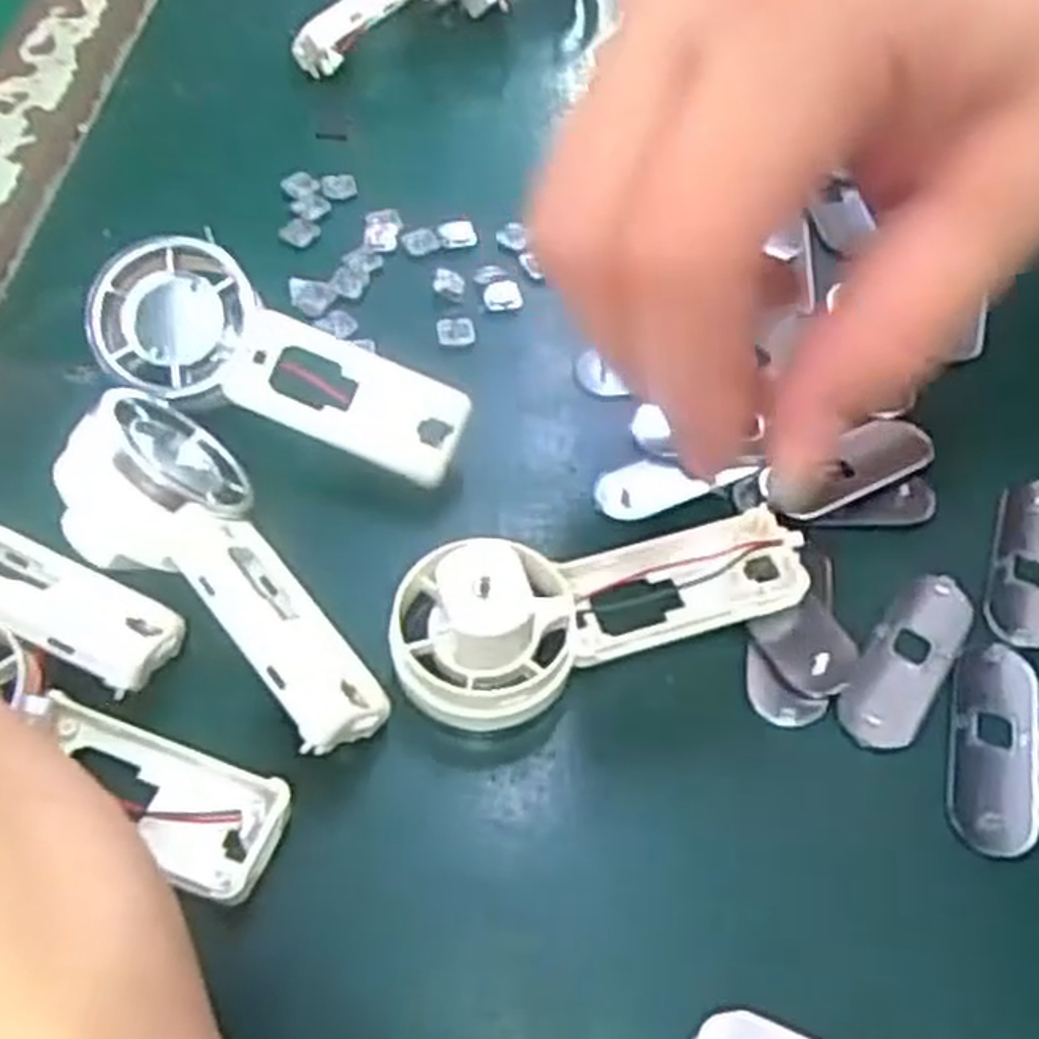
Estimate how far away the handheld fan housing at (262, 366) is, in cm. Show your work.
Edge pixels: (92, 283), (461, 434)
Actual span ≈ 10.0 cm
Span in pixels = √((461 - 92)² + (434 - 283)²) = 399 px
Focal length ≈ 1100 px
Depth = focal length · actual span / span in pixels = 1100 · 10.0 / 399 = 27.6 cm
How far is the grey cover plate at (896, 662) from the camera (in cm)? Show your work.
Edge pixels: (950, 578), (861, 747)
Actual span ≈ 4.4 cm
Span in pixels = √((950 - 861)² + (747 - 578)²) = 191 px
Depth = focal length · actual span / span in pixels = 1100 · 4.4 / 191 = 25.3 cm
